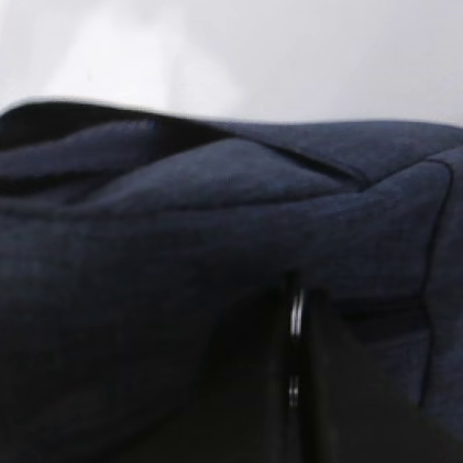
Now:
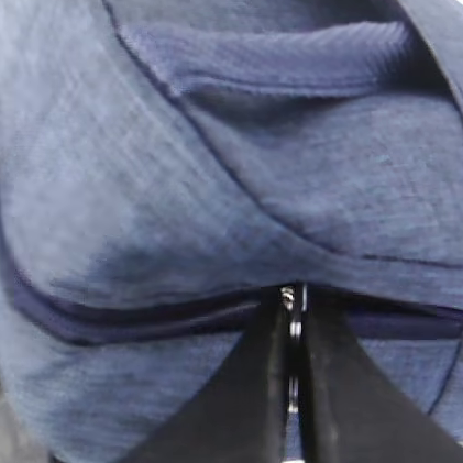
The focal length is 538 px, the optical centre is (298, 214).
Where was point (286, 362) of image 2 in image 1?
on the gripper
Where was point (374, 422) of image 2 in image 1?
on the gripper
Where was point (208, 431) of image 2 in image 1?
on the gripper
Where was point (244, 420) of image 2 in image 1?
on the gripper
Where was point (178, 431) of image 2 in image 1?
on the gripper
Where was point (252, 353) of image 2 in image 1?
on the gripper
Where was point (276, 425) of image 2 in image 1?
on the gripper
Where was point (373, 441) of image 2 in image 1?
on the gripper
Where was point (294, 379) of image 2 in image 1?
on the gripper
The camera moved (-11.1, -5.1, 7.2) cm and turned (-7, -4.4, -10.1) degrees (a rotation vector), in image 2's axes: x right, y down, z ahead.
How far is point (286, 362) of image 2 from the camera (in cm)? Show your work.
In image 1: it moves with the camera, so can't triangulate
Depth by eye ≈ 9.6 cm
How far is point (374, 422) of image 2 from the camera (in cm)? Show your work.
In image 1: it moves with the camera, so can't triangulate
Depth by eye ≈ 7.1 cm
